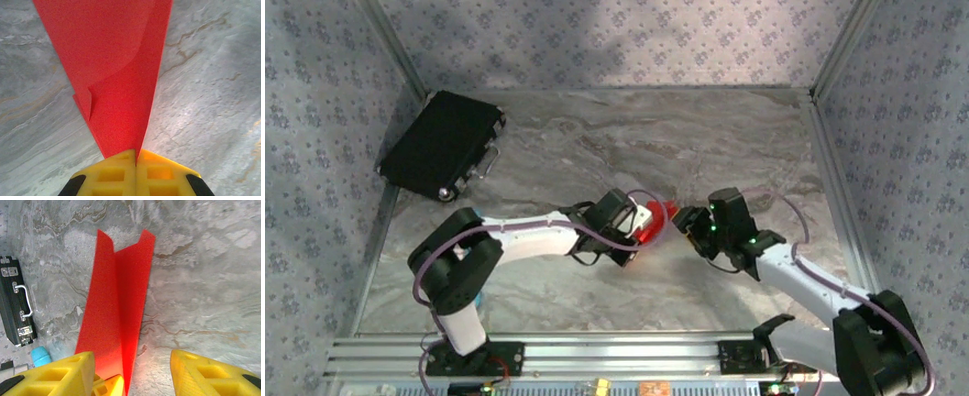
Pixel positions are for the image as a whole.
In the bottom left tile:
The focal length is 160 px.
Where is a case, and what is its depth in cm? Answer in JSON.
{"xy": [16, 302], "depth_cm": 51.1}
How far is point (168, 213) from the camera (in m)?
0.134
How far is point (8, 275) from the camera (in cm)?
49.8
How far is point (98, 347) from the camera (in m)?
0.149
